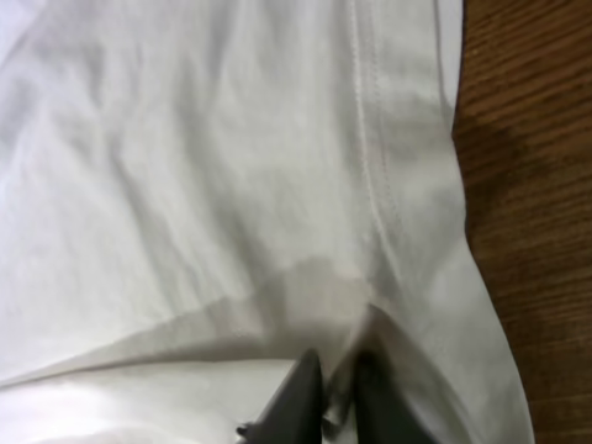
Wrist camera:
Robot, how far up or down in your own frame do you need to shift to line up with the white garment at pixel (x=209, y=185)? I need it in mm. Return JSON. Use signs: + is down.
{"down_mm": -21}
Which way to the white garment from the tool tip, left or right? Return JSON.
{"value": "left"}
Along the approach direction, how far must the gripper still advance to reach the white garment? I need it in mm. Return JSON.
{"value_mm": 70}
